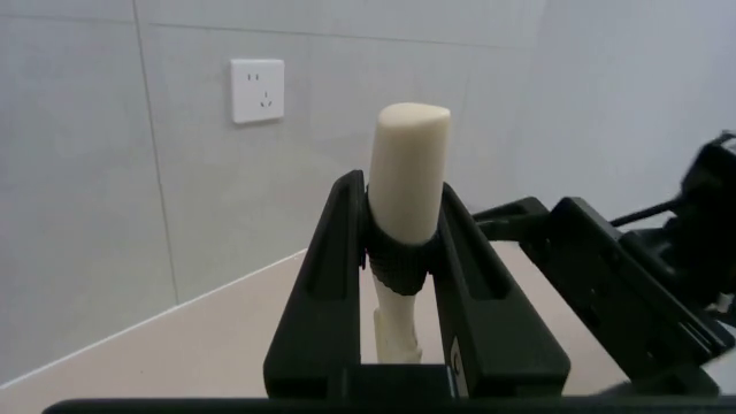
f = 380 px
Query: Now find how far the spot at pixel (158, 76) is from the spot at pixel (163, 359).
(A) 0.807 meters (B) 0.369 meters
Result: B
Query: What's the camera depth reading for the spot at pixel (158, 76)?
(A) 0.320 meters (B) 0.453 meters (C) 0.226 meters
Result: B
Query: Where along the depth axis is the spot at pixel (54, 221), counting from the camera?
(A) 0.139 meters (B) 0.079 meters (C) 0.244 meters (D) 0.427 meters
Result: D
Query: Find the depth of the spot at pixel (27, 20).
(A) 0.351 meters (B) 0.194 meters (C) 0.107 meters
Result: A
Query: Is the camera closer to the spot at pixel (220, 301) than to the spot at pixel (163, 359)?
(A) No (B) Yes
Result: A
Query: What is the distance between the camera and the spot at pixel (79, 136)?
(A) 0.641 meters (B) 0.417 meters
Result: B
